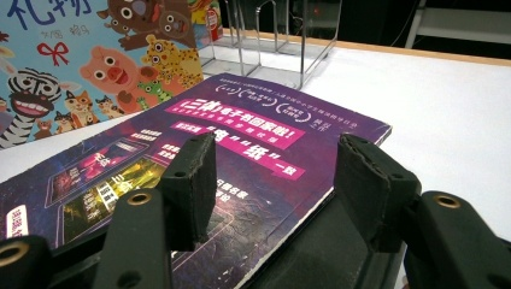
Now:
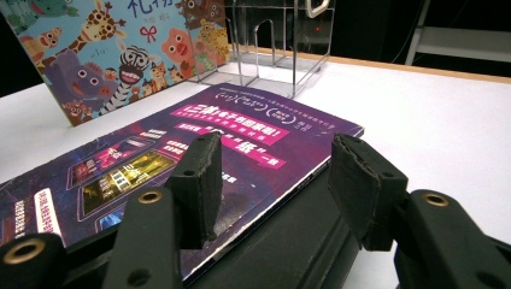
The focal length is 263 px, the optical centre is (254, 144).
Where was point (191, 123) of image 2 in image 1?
[189, 122]
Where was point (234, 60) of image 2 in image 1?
[233, 47]
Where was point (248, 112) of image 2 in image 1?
[255, 108]
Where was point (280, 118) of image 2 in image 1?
[292, 115]
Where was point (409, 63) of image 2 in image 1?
[409, 46]
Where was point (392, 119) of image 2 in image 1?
[412, 112]
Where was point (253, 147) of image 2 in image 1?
[264, 152]
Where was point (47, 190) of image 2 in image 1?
[22, 208]
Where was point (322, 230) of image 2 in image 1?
[356, 259]
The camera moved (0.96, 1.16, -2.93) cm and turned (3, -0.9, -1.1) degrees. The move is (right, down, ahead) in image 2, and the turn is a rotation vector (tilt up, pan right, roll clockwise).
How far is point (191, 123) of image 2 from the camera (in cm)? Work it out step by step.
Match in image 1: (189, 122)
Lens distortion: small
Without the rotation = (189, 122) rotated by (-3, 0.9, 1.1) degrees = (194, 135)
Disparity in y = 135 − 123 = 12 px
Pixels from centre = 135 − 144 = -9 px
Depth = (focal length × move down − pixels from centre × move ahead) / disparity = (263 × 1.16 − (-9) × (-2.93)) / 12 = (305.08 − 26.37) / 12 = 278.71 / 12 = 23.2 cm
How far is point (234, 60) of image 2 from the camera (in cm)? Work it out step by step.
Match in image 1: (233, 47)
Lens distortion: small
Without the rotation = (233, 47) rotated by (-3, 0.9, 1.1) degrees = (239, 62)
Disparity in x = 239 − 234 = 5 px, too small to triangulate
Estimated depth ≈ 47.4 cm
